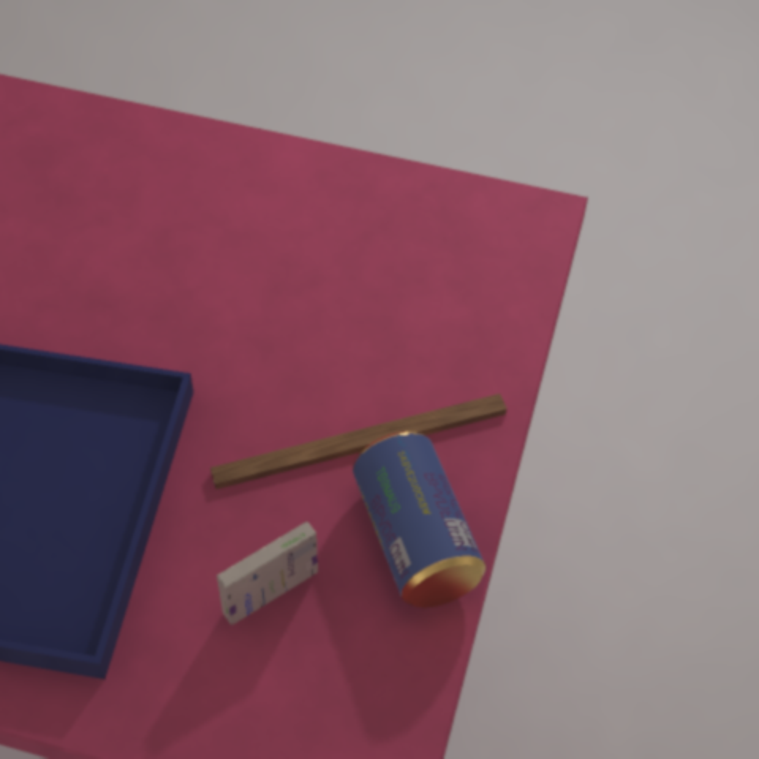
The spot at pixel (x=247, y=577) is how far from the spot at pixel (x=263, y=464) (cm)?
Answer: 13.6
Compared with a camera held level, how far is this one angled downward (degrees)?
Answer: 54
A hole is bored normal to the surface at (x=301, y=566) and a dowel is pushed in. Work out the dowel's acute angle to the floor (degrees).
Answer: 0
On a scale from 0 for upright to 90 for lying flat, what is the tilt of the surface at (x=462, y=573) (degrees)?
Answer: 1
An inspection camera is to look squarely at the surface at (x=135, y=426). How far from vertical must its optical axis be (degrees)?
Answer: 0
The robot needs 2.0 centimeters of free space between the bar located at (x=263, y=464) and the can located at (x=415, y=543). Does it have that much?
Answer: Yes
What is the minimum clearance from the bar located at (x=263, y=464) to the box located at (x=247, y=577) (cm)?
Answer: 8.3
